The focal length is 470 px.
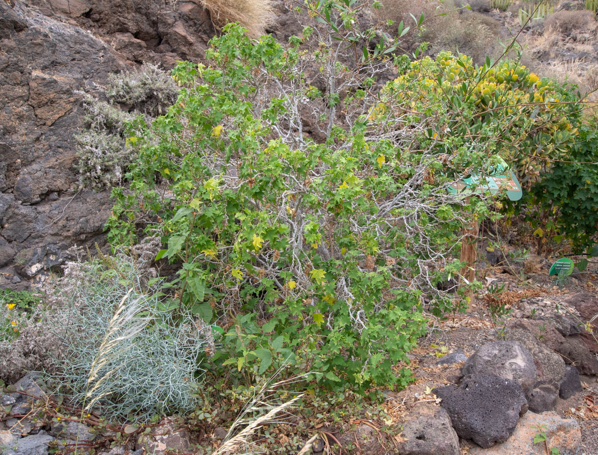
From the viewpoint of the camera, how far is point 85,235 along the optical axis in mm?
3918

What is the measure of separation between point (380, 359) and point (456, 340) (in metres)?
1.61

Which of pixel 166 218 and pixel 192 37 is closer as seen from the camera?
pixel 166 218

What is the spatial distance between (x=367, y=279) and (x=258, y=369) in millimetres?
757

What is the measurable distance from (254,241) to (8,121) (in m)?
3.03

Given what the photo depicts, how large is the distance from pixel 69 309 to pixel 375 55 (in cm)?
288

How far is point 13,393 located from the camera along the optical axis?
259cm

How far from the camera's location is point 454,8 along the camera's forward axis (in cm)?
1103

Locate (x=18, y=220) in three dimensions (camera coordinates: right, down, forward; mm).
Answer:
(-2266, -58, 3807)

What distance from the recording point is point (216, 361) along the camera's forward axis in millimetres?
2809

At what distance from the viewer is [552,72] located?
9.97m

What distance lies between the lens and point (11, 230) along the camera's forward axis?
3.76m

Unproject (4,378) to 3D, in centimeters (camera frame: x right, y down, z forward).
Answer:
(-169, 87, 271)

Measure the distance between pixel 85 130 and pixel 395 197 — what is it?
2.85 m

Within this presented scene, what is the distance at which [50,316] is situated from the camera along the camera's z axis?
2.74m

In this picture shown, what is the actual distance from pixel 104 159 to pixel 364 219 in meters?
2.35

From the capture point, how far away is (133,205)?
3549 mm

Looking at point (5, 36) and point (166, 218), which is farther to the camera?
point (5, 36)

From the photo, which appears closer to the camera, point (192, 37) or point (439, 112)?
point (439, 112)

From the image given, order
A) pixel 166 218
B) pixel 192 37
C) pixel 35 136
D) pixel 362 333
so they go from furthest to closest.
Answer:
pixel 192 37 → pixel 35 136 → pixel 166 218 → pixel 362 333

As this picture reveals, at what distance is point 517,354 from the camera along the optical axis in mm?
3053

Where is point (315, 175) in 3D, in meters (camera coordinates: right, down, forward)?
(0.12, -0.40, 3.63)

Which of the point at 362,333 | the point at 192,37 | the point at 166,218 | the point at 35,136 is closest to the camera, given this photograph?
the point at 362,333
